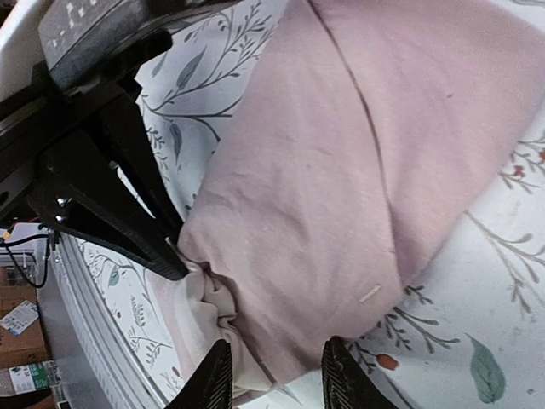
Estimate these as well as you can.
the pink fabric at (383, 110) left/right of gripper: right
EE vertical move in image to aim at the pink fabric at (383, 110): up
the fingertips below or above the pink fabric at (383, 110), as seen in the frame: below
